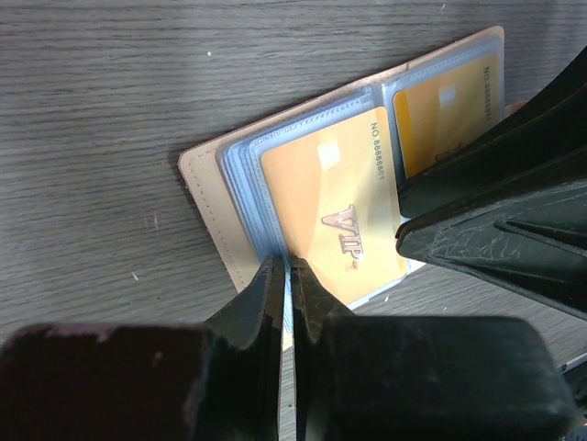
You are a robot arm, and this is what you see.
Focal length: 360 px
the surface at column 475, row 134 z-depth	0.172 metres
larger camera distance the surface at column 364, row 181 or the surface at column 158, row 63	The surface at column 364, row 181
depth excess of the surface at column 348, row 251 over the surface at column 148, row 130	0.035 metres
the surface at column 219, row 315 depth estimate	0.087 metres
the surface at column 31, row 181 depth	0.113 metres
